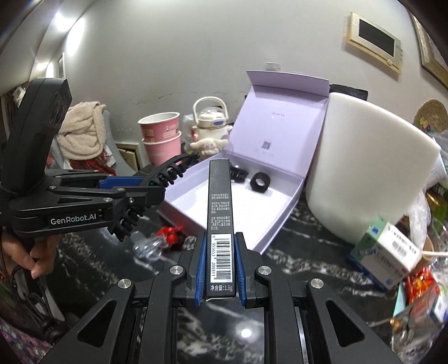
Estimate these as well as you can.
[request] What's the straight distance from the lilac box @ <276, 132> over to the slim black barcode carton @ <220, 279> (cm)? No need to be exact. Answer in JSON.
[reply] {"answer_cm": 37}
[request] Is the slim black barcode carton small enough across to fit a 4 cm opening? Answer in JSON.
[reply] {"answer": true}
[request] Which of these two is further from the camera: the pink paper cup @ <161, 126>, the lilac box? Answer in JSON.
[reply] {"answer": "lilac box"}
